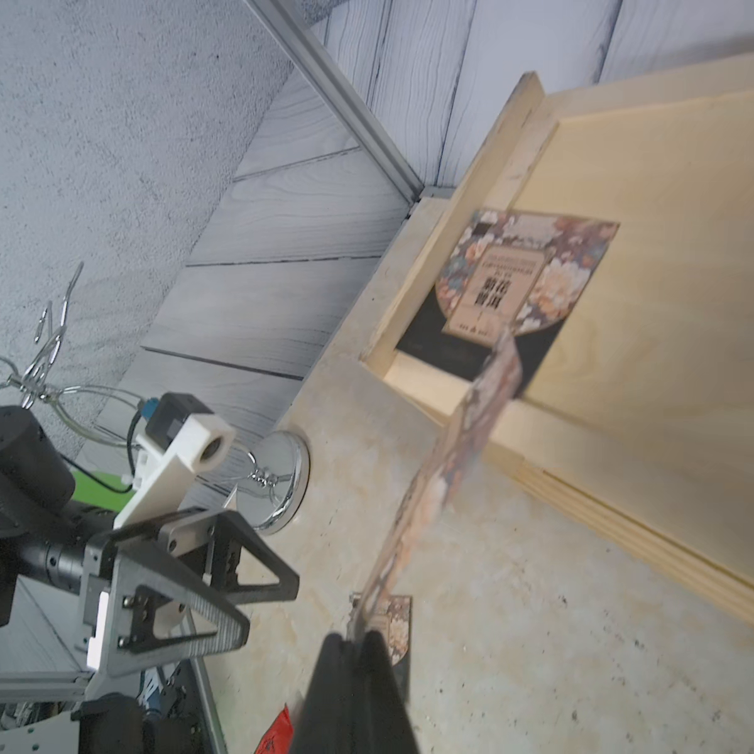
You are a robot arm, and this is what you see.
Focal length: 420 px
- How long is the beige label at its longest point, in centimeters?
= 4.9
